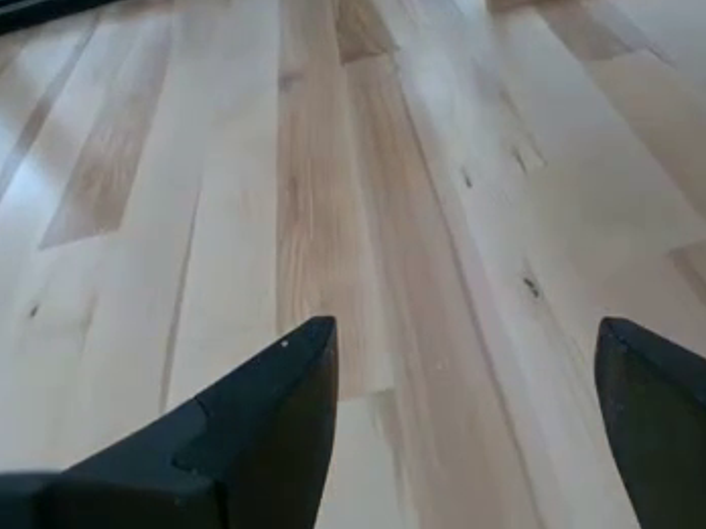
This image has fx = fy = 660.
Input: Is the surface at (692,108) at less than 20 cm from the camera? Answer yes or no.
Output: No.
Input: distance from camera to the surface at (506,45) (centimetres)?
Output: 39.2 cm or so.
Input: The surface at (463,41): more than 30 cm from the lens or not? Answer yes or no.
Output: Yes.
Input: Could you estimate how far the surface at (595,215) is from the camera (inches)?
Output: 10.6 in from the camera.
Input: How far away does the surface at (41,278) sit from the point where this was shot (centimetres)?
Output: Maybe 34.9 cm.
